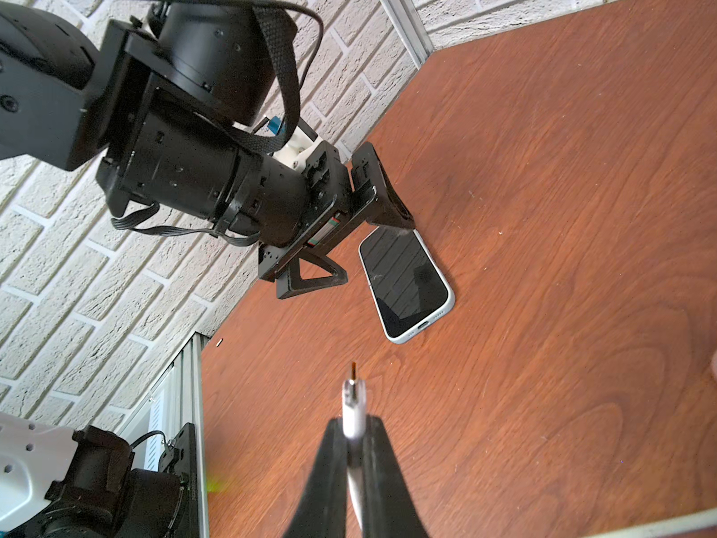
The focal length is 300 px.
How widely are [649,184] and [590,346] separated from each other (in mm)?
123

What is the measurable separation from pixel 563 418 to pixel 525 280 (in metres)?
0.095

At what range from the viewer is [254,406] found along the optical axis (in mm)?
387

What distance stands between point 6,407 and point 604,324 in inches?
34.18

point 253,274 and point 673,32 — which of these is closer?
point 673,32

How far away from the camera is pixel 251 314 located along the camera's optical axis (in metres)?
0.520

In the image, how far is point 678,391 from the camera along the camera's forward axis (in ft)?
0.525

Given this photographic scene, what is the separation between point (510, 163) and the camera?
0.314 metres

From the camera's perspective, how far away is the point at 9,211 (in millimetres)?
436

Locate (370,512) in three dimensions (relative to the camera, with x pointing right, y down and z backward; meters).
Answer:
(0.002, 0.047, -0.064)

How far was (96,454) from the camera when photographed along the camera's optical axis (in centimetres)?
30.9

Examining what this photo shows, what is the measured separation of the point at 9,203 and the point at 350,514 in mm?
601

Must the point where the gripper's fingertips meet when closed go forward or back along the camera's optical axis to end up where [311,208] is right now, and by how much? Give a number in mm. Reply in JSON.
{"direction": "forward", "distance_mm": 124}

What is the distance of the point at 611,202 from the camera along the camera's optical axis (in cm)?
22.8

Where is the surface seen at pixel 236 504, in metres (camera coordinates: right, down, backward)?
(-0.129, 0.232, -0.323)

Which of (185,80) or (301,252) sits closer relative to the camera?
(185,80)

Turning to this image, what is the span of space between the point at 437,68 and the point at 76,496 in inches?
28.41

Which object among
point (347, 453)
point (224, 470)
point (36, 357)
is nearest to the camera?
point (347, 453)

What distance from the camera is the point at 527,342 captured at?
0.719ft

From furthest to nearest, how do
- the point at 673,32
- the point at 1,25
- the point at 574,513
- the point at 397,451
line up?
the point at 673,32 → the point at 397,451 → the point at 574,513 → the point at 1,25

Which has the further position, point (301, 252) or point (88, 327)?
point (88, 327)

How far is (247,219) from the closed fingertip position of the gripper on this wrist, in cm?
14.9

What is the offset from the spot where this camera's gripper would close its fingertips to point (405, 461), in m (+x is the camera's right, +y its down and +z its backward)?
(0.036, 0.087, -0.136)

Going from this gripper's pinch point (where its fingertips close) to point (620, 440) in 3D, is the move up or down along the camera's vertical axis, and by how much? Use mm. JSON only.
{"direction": "down", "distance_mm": 37}

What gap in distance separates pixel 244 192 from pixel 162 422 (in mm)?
503

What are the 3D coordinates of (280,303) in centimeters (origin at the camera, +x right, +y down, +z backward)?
(-12.4, 5.0, -47.7)

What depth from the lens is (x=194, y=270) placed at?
1.904 ft
